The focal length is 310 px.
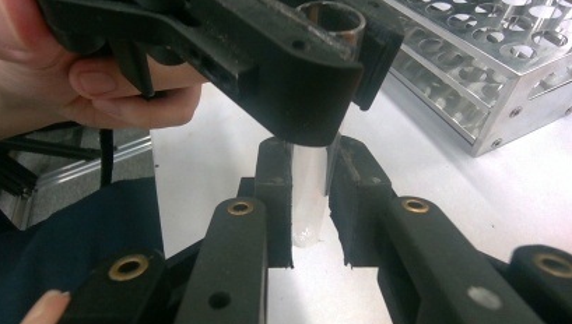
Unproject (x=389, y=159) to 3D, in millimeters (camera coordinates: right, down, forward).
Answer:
(81, -2, 238)

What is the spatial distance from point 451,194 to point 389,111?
0.093 meters

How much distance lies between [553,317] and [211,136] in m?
0.266

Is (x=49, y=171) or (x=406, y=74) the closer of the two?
(x=406, y=74)

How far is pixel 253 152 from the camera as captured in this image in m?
0.264

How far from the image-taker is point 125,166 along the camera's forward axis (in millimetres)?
1152

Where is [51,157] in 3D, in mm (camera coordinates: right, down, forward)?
(-994, -21, 1282)

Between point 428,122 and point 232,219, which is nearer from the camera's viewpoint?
point 232,219

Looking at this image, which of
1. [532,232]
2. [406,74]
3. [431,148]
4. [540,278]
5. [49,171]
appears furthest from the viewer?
[49,171]

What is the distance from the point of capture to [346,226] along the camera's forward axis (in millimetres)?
86

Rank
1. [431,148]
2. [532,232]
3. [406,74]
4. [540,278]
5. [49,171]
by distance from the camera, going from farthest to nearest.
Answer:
[49,171]
[406,74]
[431,148]
[532,232]
[540,278]

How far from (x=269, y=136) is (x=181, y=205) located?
0.312 ft

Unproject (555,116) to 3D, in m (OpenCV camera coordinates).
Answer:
(0.207, -0.035, 0.230)

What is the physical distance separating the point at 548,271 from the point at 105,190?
0.359 meters

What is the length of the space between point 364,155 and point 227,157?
0.191 metres

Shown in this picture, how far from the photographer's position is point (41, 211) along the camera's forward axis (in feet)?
3.663

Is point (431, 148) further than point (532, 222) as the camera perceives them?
Yes

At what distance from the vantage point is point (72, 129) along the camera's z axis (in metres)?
1.355

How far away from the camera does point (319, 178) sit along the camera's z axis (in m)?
0.090

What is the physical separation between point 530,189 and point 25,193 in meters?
1.491

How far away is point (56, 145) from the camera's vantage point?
1.168 metres

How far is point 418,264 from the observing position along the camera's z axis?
0.058 m

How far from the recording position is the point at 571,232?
0.184 meters
